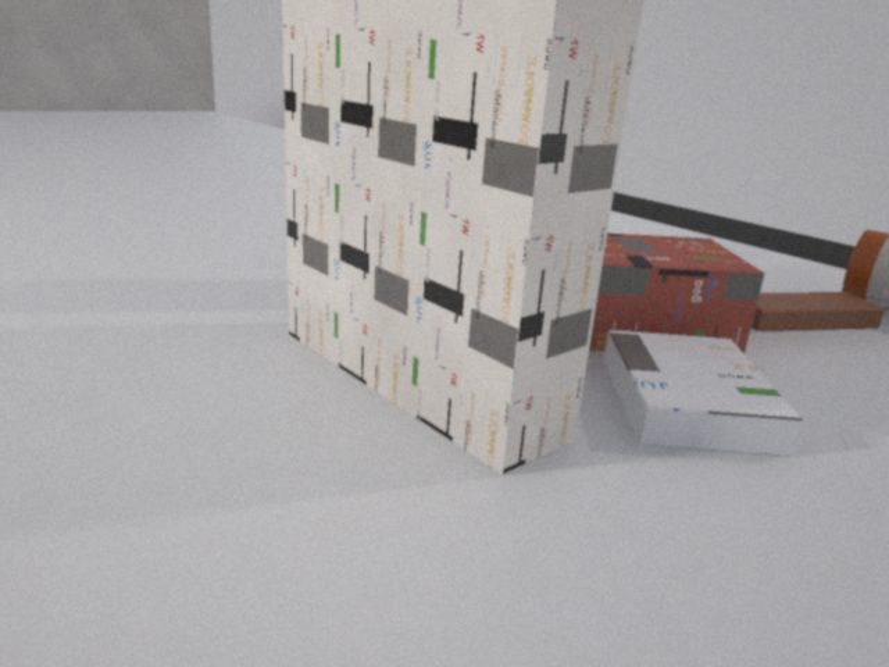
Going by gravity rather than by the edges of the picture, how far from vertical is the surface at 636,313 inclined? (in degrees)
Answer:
0
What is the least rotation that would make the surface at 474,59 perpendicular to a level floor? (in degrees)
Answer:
0
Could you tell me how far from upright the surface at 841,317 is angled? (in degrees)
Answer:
1
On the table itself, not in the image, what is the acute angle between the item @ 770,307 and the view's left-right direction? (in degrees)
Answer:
13
